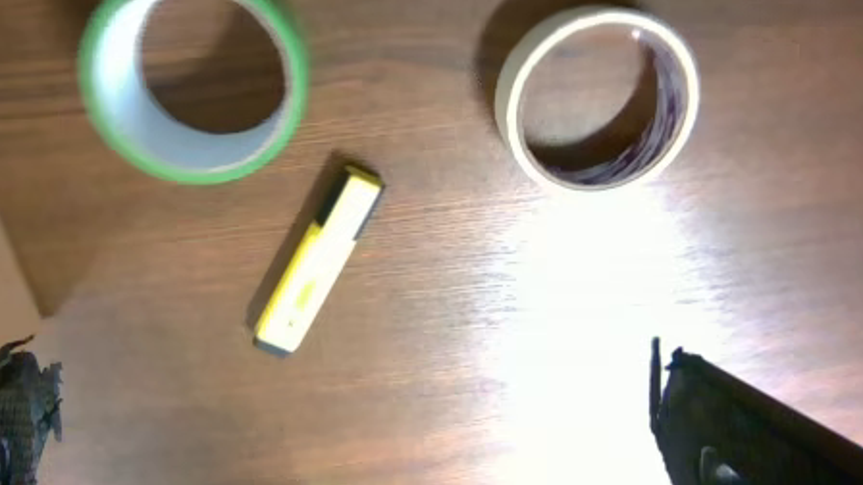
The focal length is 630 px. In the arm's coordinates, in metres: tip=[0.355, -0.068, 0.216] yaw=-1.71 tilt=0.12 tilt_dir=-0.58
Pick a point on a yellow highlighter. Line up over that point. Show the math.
Yellow highlighter: at (320, 255)
Where the gripper would land: (336, 82)
Error right in the picture ≈ -0.009 m
Error up in the picture ≈ -0.087 m
Picture right, in the arm's axes = (cos(yaw), sin(yaw)) = (cos(-1.71), sin(-1.71)) = (-0.139, -0.990)
Picture up, in the arm's axes = (-sin(yaw), cos(yaw)) = (0.990, -0.139)
Move = error right × picture right + error up × picture up = -0.009 × (-0.139, -0.990) + (-0.087) × (0.990, -0.139) = (-0.085, 0.021) m
Goal = tip + move = (0.355, -0.068) + (-0.085, 0.021) = (0.270, -0.047) m
Length of the move = √((-0.085)² + 0.021²) = 0.088 m
Lined up before the move (within 0.02 m)? 0.088 ≥ 0.02, so no
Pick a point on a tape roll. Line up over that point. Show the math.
Tape roll: at (193, 156)
Where the gripper would land: (336, 82)
Error right in the picture ≈ -0.064 m
Error up in the picture ≈ -0.025 m
Picture right, in the arm's axes = (cos(yaw), sin(yaw)) = (cos(-1.71), sin(-1.71)) = (-0.139, -0.990)
Picture up, in the arm's axes = (-sin(yaw), cos(yaw)) = (0.990, -0.139)
Move = error right × picture right + error up × picture up = -0.064 × (-0.139, -0.990) + (-0.025) × (0.990, -0.139) = (-0.016, 0.067) m
Goal = tip + move = (0.355, -0.068) + (-0.016, 0.067) = (0.339, -0.001) m
Length of the move = √((-0.016)² + 0.067²) = 0.069 m
Lined up before the move (within 0.02 m)? 0.069 ≥ 0.02, so no
